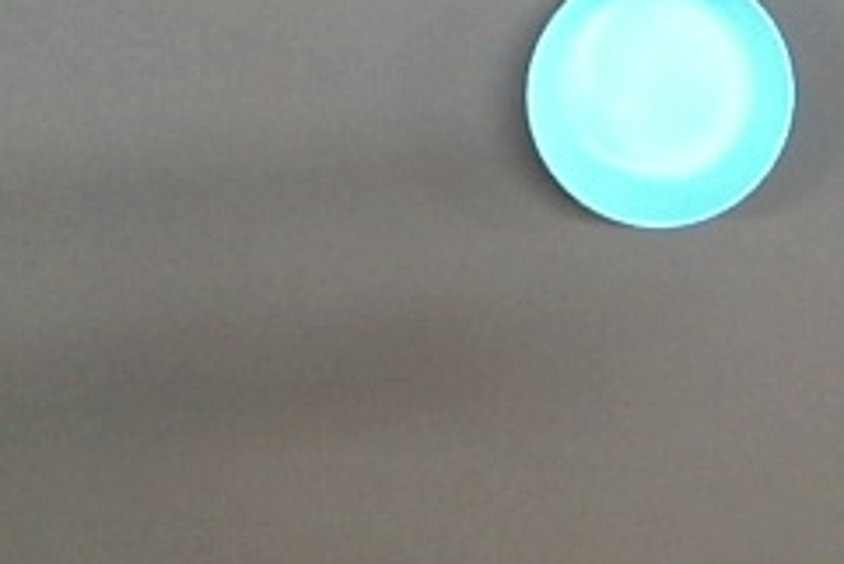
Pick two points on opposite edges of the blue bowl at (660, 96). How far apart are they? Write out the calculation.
Real span ~ 12.1 cm
Edge pixels: (527, 94), (793, 94)
Span in the image = 793 - 527 = 266 px
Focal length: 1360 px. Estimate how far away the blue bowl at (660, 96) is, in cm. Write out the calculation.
Distance = focal length * real span / span in the image = 1360 * 12.1 / 266 = 61.9 cm
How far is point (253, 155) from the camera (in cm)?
65.6
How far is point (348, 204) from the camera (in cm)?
66.0
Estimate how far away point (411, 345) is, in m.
0.673
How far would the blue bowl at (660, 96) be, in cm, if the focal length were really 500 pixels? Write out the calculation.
Distance = focal length * real span / span in the image = 500 * 12.1 / 266 = 22.7 cm
